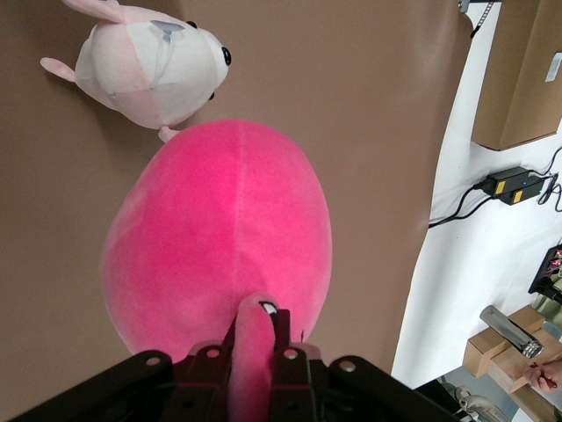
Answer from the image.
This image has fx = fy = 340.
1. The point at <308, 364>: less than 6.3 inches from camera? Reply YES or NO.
YES
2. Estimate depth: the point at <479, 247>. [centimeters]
Estimated at 91.1 centimeters.
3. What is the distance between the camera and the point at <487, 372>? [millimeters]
Its depth is about 1201 millimeters.
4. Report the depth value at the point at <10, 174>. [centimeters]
That's 39.7 centimeters.
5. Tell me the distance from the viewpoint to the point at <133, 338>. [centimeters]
The point at <133, 338> sits about 17.0 centimeters away.
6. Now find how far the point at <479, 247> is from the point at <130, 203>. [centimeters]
Somewhere around 94.9 centimeters.
